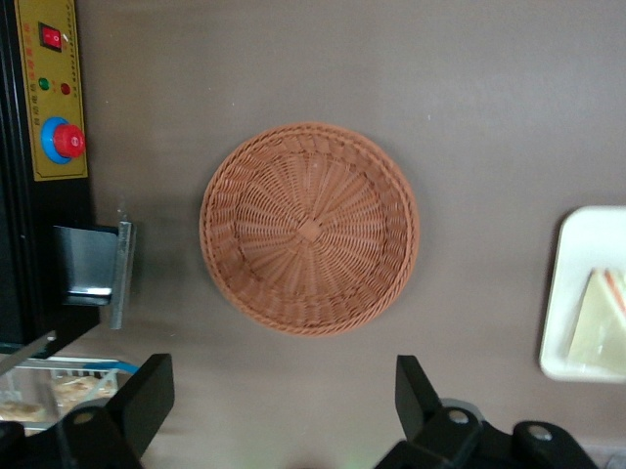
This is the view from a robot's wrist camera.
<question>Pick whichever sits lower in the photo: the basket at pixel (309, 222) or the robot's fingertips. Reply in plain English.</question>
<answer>The robot's fingertips are lower in the photo.</answer>
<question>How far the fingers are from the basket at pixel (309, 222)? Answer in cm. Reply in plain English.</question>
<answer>38.3 centimetres from the fingertips.</answer>
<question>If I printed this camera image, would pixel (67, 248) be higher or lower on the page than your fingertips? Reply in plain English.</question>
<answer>In the camera image, pixel (67, 248) appears higher than the fingertips.</answer>
